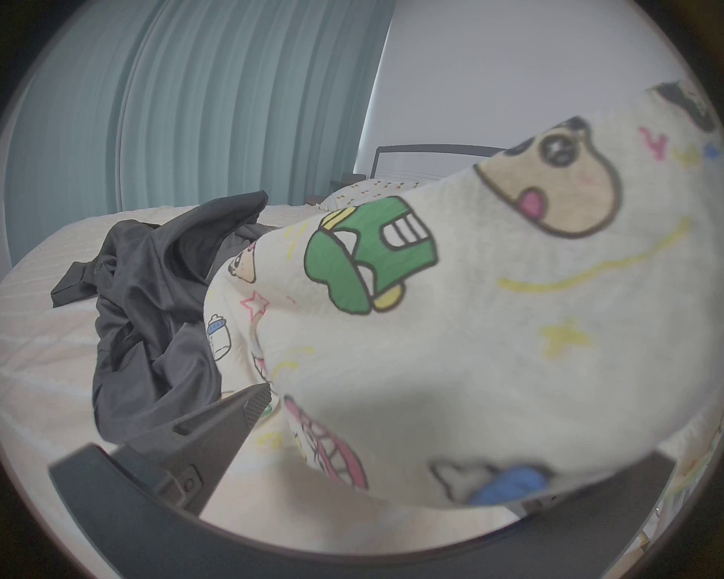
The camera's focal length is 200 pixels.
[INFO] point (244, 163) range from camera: 100.6cm.
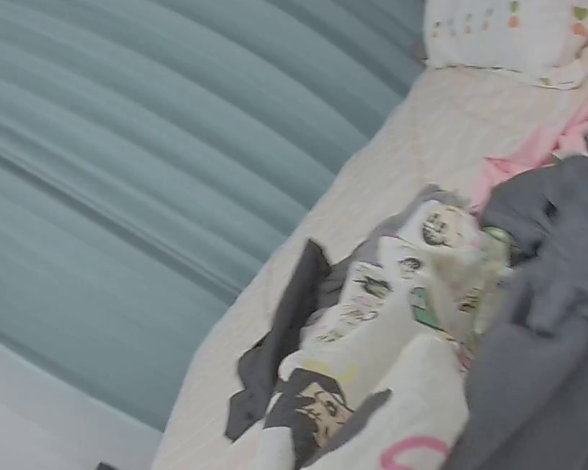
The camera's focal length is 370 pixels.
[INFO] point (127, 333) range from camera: 213.0cm.
